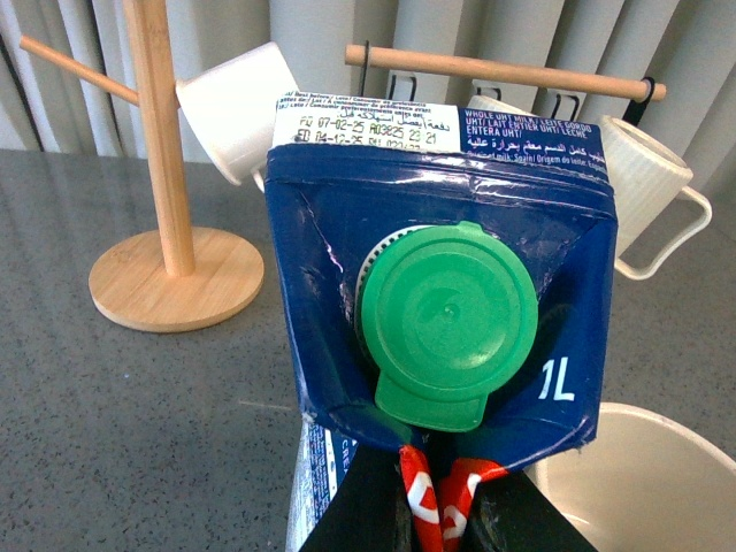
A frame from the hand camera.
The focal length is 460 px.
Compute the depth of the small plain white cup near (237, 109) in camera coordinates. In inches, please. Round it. 11 inches.
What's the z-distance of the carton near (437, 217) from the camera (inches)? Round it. 3 inches.
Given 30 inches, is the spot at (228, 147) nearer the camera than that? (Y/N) Y.
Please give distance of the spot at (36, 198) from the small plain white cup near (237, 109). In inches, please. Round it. 12 inches.
